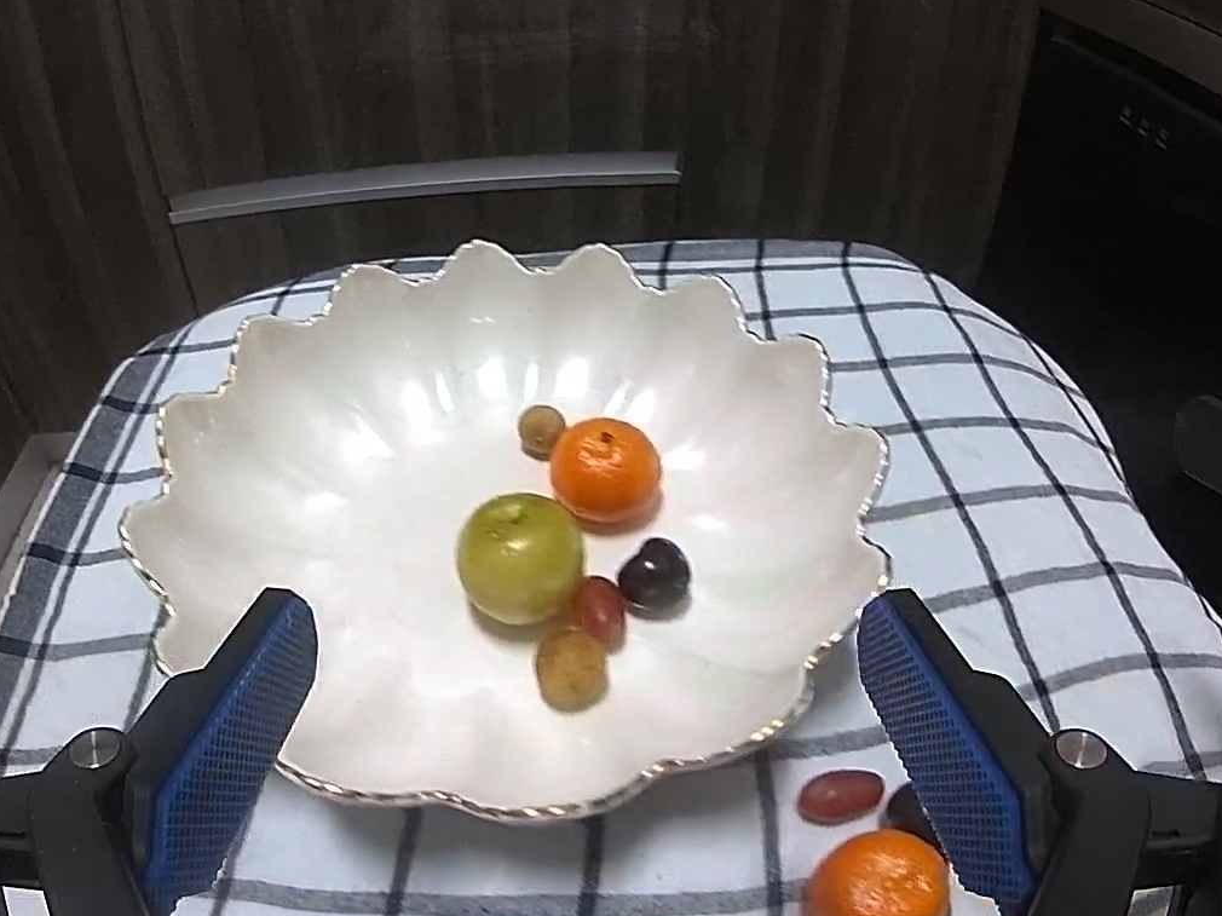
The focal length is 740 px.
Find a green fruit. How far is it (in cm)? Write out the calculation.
Pixel: (518, 556)
Endpoints: (520, 493), (520, 624)
Size in pixels = 624 − 493 = 131 px
Real size ≈ 4.7 cm
Distance = focal length × real size ÷ size in pixels = 740 × 4.7 ÷ 131 = 26.5 cm
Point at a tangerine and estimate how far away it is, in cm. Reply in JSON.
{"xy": [874, 894], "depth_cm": 16.3}
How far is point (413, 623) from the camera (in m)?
0.271
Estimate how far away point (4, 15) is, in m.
0.545
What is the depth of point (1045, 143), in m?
0.662
